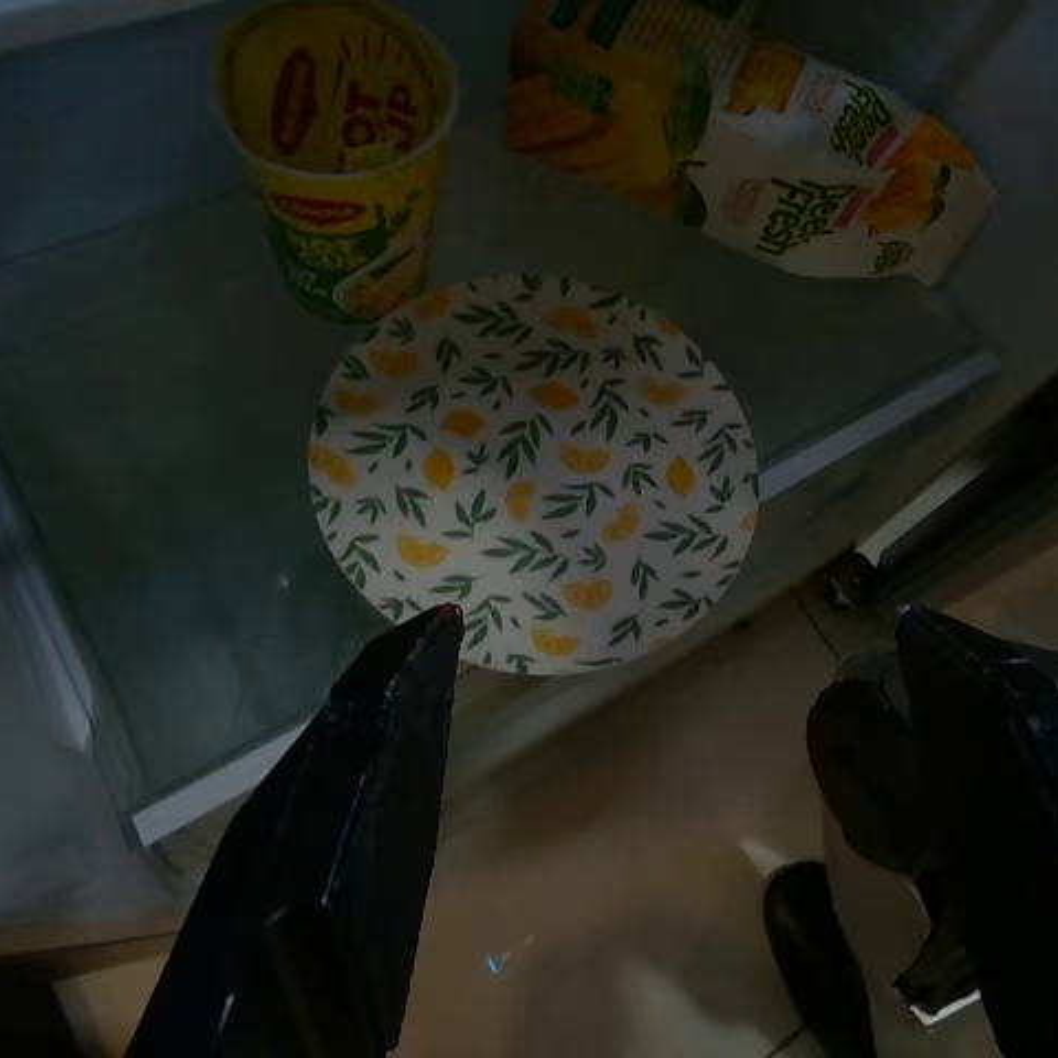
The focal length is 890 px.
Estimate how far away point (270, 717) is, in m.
0.249
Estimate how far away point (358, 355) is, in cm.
27.1
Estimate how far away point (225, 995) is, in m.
0.059
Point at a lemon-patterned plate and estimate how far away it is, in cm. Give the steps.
Location: (536, 468)
Endpoints: (338, 365), (731, 579)
Span in pixels = sqrt((731 - 338)**2 + (579 - 365)**2) = 447 px
True span ~ 13.6 cm
Depth = focal length * true span / span in pixels = 890 * 13.6 / 447 = 27.1 cm
